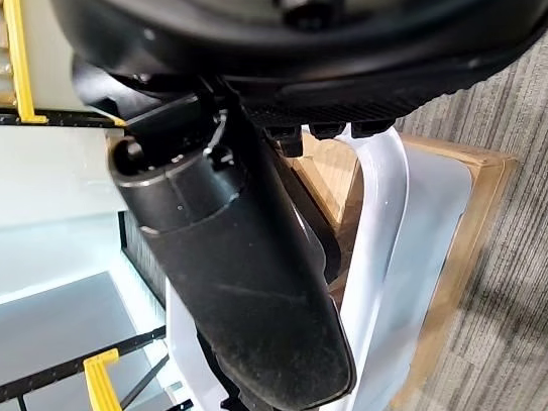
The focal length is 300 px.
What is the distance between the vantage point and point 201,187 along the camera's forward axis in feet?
0.202

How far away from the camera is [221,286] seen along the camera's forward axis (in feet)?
0.234

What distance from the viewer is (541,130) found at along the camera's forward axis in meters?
0.494

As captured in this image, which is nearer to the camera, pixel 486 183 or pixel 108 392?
pixel 486 183

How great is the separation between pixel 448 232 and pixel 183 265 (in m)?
0.478

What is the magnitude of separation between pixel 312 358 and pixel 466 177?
1.496ft

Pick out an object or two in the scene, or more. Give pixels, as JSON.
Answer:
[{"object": "low wooden platform", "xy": [461, 244]}]

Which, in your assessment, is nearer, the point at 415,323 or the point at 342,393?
the point at 342,393

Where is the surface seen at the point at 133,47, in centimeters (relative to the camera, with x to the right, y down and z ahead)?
(-2.2, -2.5, 5.0)

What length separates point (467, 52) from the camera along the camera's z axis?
0.154 ft

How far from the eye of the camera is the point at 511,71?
20.37 inches

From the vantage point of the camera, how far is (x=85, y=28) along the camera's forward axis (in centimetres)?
4.9

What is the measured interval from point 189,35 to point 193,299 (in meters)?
0.055

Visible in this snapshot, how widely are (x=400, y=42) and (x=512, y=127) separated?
63.9 cm

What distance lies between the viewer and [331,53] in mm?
48

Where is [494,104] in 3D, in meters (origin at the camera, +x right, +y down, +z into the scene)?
(0.404, -0.185, 0.543)

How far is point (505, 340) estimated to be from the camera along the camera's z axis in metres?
0.572

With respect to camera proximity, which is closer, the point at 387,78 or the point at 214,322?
the point at 387,78
